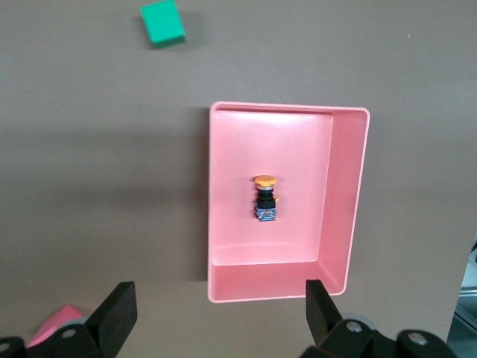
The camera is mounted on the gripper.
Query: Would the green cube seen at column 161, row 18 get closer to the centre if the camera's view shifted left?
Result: yes
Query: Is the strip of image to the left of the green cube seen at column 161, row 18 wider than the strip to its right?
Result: no
